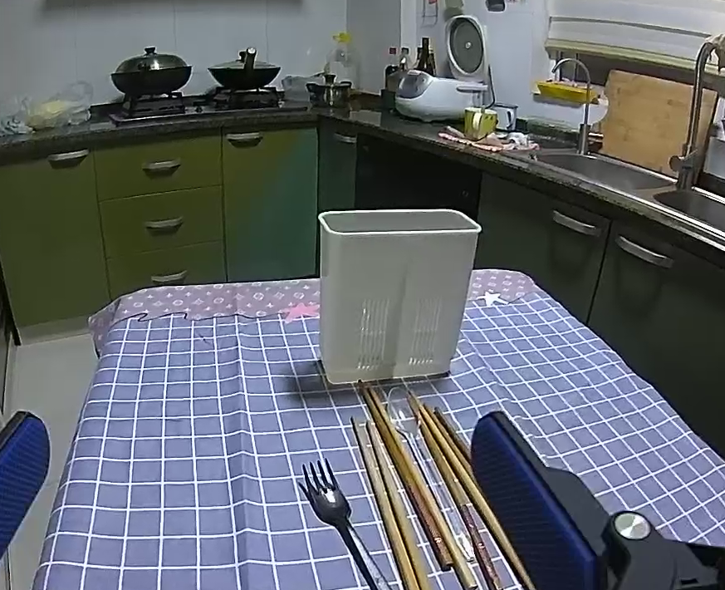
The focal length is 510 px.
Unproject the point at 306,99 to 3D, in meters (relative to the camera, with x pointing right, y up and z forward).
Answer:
(-0.231, 0.876, 2.170)

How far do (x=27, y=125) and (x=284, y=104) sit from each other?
1.08 m

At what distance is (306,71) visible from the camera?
7.831 ft

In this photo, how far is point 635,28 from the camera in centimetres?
133.9

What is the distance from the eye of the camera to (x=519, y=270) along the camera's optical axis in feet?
4.09

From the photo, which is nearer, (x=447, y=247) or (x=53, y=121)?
(x=447, y=247)

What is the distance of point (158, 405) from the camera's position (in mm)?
446

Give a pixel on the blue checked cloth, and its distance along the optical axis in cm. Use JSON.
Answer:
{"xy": [180, 479], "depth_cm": 36.9}

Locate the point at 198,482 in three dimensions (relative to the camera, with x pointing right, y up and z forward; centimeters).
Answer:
(-12.4, -15.0, 37.0)

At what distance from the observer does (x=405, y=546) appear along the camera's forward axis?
33.3cm

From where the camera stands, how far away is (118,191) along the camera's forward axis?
5.365ft

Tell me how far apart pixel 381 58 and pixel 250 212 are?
99.9 cm

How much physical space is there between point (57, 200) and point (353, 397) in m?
1.53

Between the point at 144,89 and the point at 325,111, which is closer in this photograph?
the point at 144,89

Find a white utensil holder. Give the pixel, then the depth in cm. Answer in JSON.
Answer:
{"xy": [396, 292], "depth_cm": 47.0}

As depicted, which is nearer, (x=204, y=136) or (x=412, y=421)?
(x=412, y=421)

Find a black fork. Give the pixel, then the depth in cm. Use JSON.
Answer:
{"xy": [339, 518], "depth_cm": 35.3}

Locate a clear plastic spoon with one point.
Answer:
(404, 409)

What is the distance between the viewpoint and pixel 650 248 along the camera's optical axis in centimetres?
90.9

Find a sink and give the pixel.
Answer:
[712,205]

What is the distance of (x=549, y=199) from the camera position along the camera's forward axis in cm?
111.7

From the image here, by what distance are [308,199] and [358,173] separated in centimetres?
35.7
